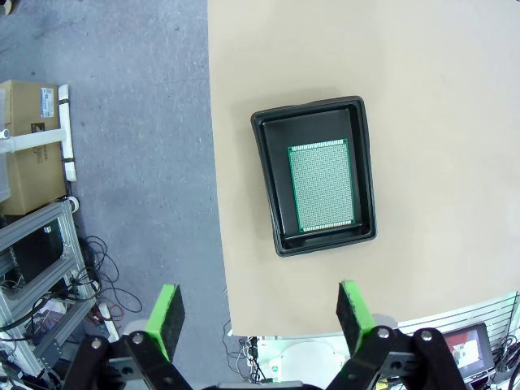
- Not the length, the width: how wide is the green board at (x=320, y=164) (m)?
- The green board at (x=320, y=164): about 0.080 m.
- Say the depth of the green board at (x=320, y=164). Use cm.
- Looks like 37.8 cm.
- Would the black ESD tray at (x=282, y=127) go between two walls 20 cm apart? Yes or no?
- yes
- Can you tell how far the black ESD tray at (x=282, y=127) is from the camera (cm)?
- About 36.4 cm from the camera.
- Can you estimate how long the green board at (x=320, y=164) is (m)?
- My estimate is 0.119 m.
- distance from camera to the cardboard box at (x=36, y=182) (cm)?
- 107.3 cm, roughly.
